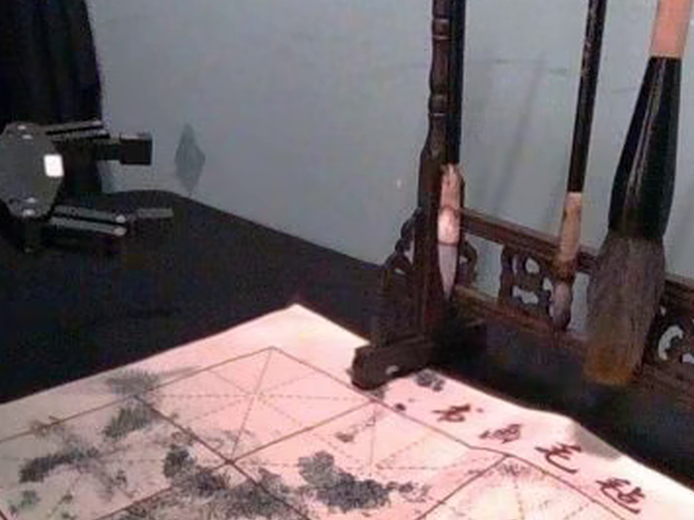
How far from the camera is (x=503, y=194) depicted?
556mm

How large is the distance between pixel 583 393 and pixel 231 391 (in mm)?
208

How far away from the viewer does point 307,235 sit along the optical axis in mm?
750

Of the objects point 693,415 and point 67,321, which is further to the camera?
point 67,321

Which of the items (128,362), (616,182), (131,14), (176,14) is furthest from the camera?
(131,14)

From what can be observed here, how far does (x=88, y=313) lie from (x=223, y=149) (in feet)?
1.007

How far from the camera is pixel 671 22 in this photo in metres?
0.291

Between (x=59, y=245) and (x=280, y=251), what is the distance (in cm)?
32.4

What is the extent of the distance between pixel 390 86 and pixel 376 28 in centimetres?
4.7

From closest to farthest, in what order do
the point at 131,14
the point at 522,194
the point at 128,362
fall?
the point at 128,362 → the point at 522,194 → the point at 131,14

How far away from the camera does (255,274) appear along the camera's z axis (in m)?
0.652

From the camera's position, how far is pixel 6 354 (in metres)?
0.510

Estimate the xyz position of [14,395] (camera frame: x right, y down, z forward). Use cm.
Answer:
(-19.0, 7.9, 45.5)

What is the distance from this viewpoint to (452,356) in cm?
48.6

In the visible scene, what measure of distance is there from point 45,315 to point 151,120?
0.419m

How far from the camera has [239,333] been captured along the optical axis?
1.759ft

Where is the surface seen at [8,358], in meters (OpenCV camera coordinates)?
(-0.213, 0.064, 0.504)

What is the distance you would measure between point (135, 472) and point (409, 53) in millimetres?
376

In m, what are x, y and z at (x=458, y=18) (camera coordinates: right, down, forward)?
(0.056, -0.119, 0.390)

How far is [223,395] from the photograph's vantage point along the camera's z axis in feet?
1.487

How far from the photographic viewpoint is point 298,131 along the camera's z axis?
0.730 m

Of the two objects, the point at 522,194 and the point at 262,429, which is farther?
the point at 522,194

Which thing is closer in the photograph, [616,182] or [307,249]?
[616,182]
